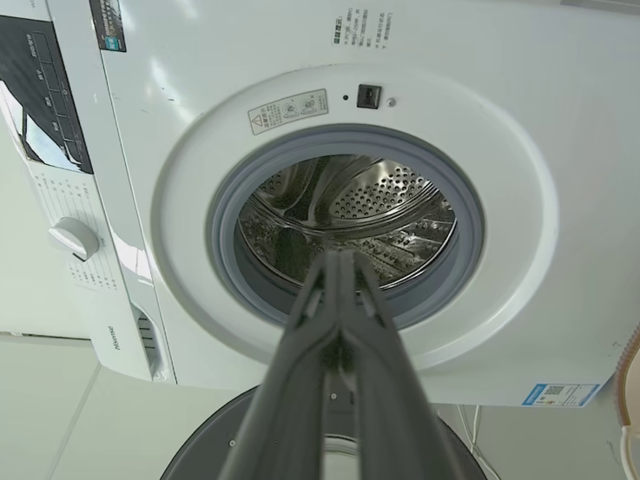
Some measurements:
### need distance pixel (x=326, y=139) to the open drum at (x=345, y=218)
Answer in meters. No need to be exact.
0.51 m.

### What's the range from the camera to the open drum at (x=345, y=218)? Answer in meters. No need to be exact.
0.96 m.

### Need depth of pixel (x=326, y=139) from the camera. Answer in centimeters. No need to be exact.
45 cm.

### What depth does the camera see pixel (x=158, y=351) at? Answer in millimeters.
663 mm.

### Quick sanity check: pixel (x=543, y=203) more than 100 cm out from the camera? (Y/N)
N.

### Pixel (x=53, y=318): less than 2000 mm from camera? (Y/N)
Y.

